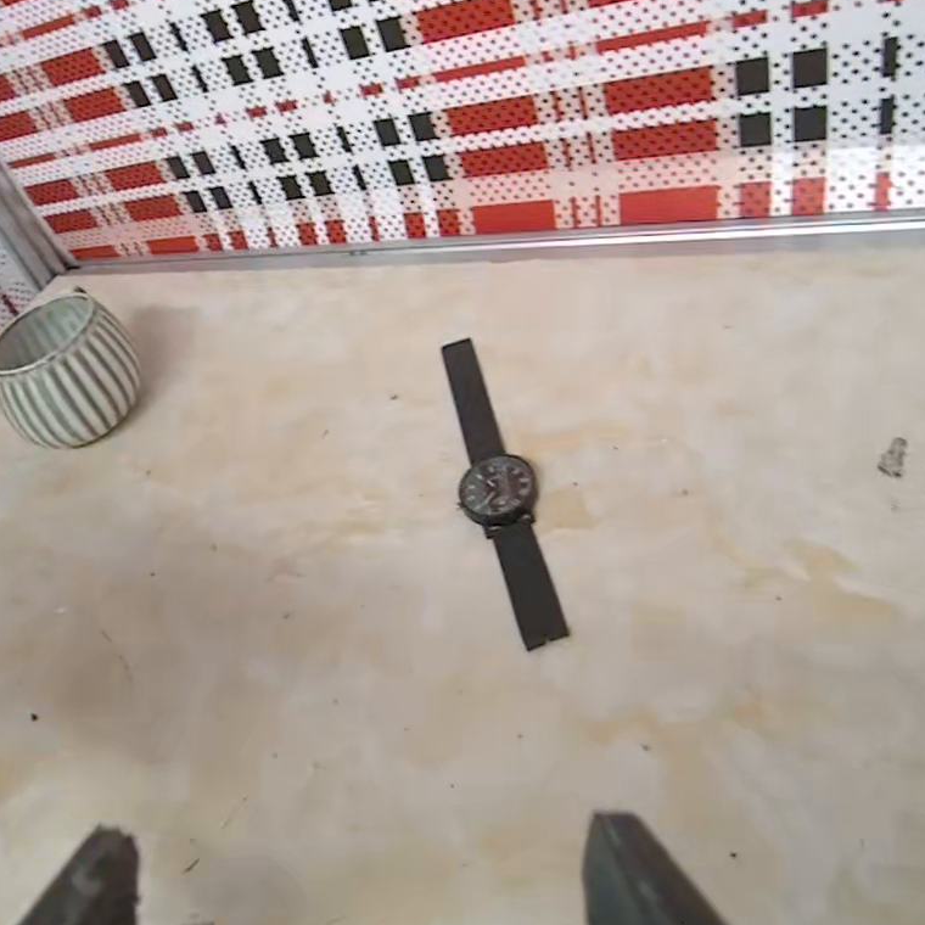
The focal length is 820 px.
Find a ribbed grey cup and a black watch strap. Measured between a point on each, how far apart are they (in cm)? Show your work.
Ribbed grey cup: pixel (66, 375), depth ~ 55.9 cm
Black watch strap: pixel (520, 548), depth ~ 39.9 cm
Difference in the image plane ~ 29.2 cm
Depth difference = 55.9 - 39.9 = 16.0 cm
Total distance = sqrt(difference in the image plane**2 + depth difference**2) = sqrt(29.2**2 + 16.0**2) = 33.3 cm
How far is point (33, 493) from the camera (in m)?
0.59
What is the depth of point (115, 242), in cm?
86.2
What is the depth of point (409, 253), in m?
0.65
